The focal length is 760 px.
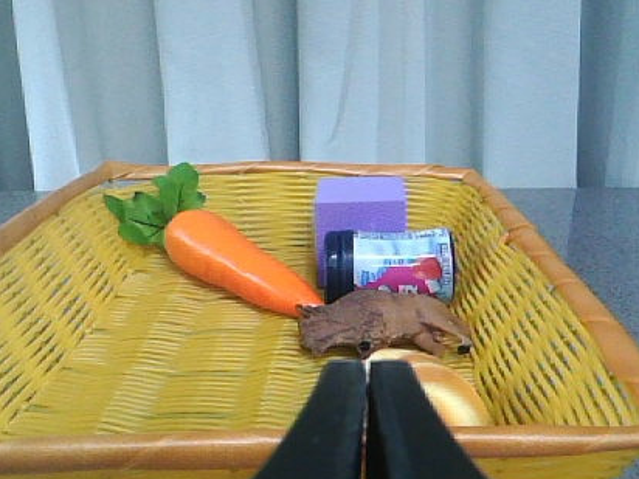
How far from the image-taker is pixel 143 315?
0.456 m

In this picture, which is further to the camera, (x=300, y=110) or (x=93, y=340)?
(x=300, y=110)

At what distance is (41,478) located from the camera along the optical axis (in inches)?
8.45

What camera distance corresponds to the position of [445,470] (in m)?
0.081

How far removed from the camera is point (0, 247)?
394 mm

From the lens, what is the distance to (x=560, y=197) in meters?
0.711

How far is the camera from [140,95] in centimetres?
74.9

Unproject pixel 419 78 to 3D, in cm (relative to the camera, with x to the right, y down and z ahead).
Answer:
(9.4, -15.1, 70.9)

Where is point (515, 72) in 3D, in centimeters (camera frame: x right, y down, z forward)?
(18.4, -15.7, 70.6)

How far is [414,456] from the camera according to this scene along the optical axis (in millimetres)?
84

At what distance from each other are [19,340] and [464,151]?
1.641 ft

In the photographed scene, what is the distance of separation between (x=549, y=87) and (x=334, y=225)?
1.102 feet

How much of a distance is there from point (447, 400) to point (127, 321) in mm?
225

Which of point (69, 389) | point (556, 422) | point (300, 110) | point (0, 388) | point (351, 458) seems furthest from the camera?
point (300, 110)

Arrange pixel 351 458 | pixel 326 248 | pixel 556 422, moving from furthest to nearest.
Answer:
pixel 326 248 > pixel 556 422 > pixel 351 458

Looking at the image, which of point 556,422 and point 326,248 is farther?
point 326,248

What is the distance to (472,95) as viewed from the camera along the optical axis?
28.95 inches

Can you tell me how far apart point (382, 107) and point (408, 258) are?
30.3 cm

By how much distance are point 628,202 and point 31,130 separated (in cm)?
55.9

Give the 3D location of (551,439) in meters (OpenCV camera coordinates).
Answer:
(0.066, 0.057, 0.216)

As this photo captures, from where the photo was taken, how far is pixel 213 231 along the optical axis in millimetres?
495

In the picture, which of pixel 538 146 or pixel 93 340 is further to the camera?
pixel 538 146

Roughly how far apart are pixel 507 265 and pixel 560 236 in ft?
0.700
